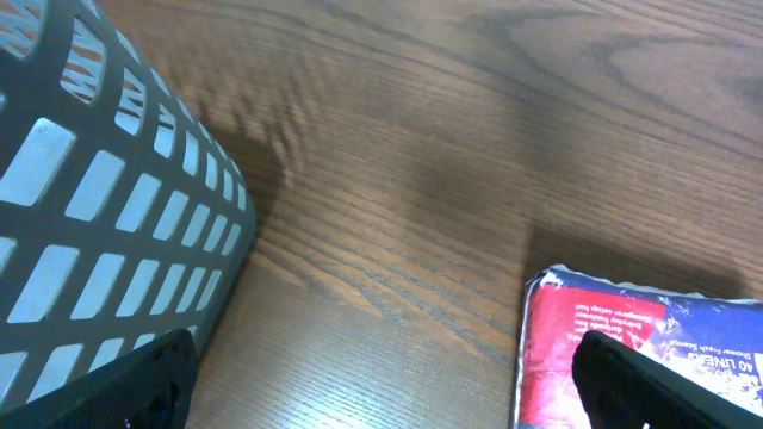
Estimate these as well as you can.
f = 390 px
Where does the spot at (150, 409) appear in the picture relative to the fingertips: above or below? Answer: Below.
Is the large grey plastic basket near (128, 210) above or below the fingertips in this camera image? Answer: Above.
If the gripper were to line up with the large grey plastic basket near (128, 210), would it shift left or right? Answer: Left.
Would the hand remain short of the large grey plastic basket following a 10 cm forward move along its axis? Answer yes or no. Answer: No.
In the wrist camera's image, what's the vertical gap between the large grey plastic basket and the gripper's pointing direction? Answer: Up by 0.8 cm.
